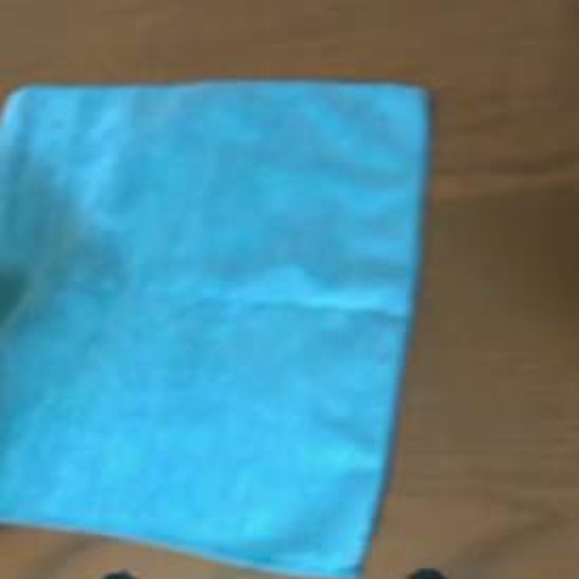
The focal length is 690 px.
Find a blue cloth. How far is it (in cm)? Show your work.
Location: (155, 396)
Endpoints: (130, 537), (203, 86)
Size in pixels = sqrt((203 - 130)^2 + (537 - 86)^2) = 457 px
Actual size: about 29.0 cm
Depth = focal length * actual size / size in pixels = 690 * 29.0 / 457 = 43.8 cm
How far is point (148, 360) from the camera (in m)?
0.406
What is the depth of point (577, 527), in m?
0.332
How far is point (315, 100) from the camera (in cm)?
42.9
